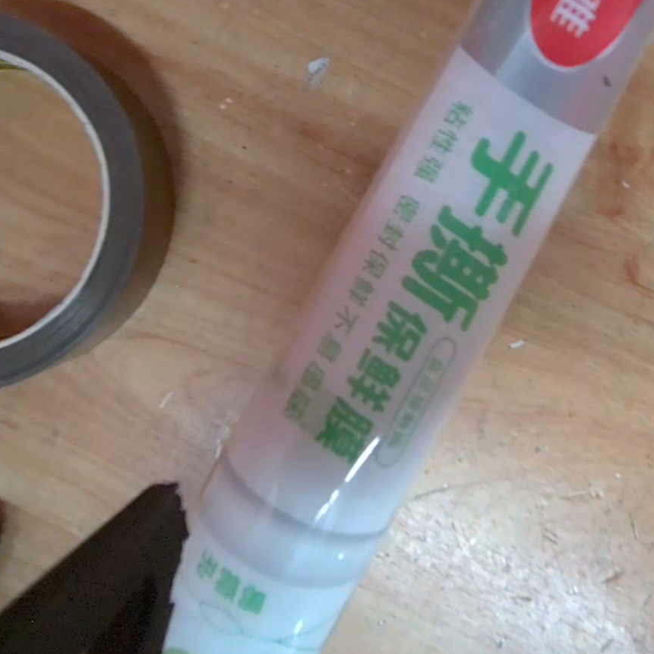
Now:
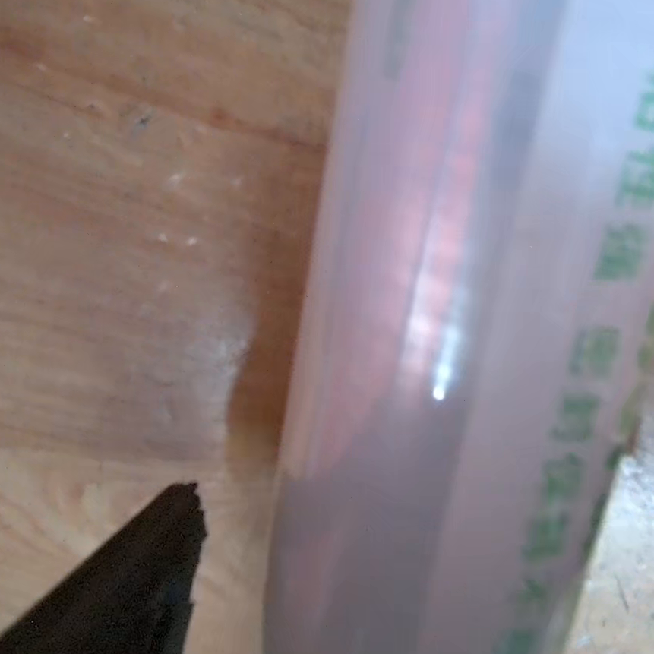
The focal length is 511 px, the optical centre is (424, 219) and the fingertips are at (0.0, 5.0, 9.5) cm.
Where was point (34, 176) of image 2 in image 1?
[301, 206]
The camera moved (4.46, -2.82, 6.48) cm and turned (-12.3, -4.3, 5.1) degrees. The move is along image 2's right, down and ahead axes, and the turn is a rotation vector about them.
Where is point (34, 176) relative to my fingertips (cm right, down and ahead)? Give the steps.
Match in image 1: (301, 206)
Lens distortion: small
Corrected for the turn = (301, 206) rotated by (12.3, 4.3, -5.1) degrees = (333, 105)
Parallax in x = 333 − 34 = 299 px
Pixels from centre = 333 − 424 = -91 px
Depth = (focal length × move right − pixels from centre × move ahead) ÷ parallax = (511 × 4.46 − (-91) × 6.48) ÷ 299 = (2279.06 − (-589.68)) ÷ 299 = 2868.74 ÷ 299 = 9.6 cm
Right of the camera = (x − centre x) × depth ÷ focal length = (34 − 424) × 9.6 ÷ 511 = -7.3 cm
Down from the camera = (y − centre y) × depth ÷ focal length = (176 − 219) × 9.6 ÷ 511 = -0.8 cm
From the fingertips = (right, down, depth) − fingertips = (-7.3, -0.8, 9.6) − (0.0, 5.0, 9.5) = (-7.3, -5.8, 0.1) cm
Would closing now pinch that exact spot? no
